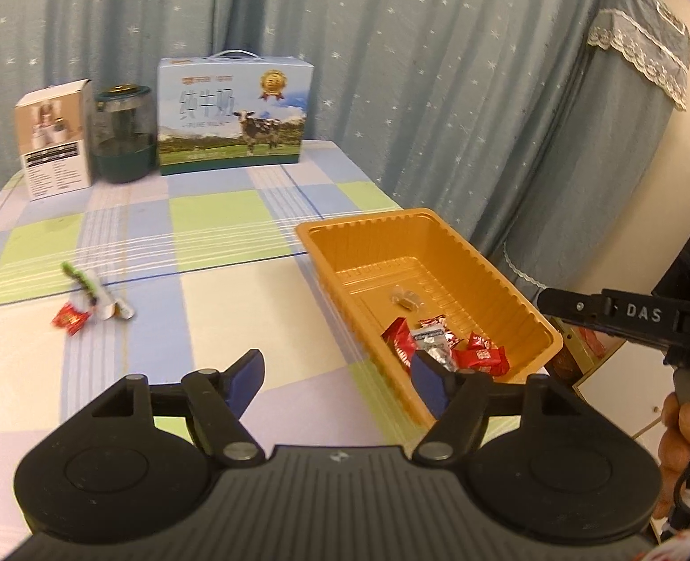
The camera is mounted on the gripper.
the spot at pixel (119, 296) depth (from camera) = 31.7 cm
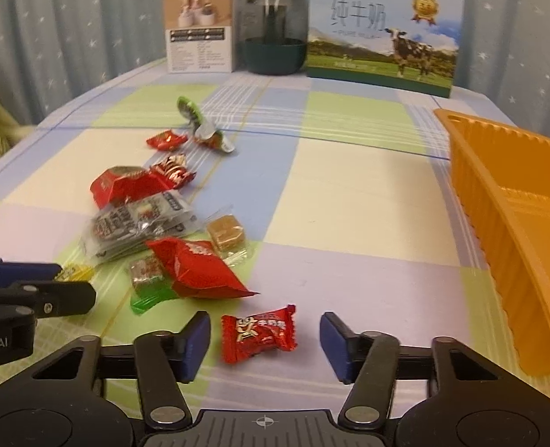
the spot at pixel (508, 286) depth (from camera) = 17.3 cm
